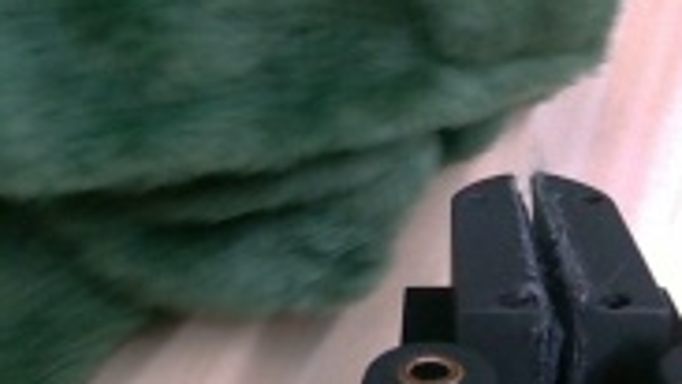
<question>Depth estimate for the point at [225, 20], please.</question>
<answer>10.9 centimeters or so.</answer>
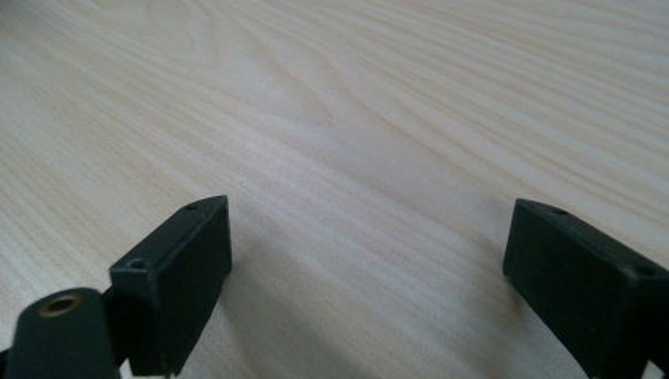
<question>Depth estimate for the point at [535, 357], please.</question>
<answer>9.0 centimeters or so.</answer>
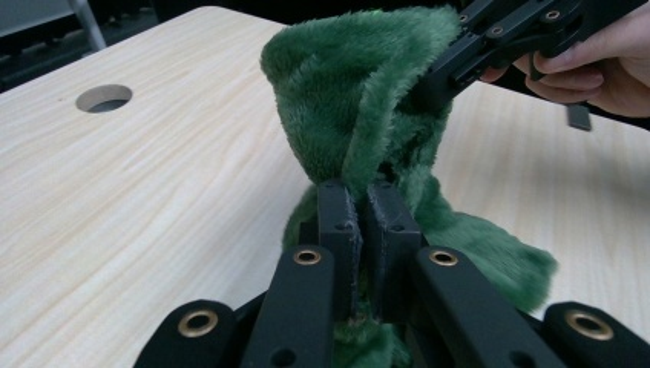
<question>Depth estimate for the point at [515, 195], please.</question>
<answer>27.4 centimeters or so.</answer>
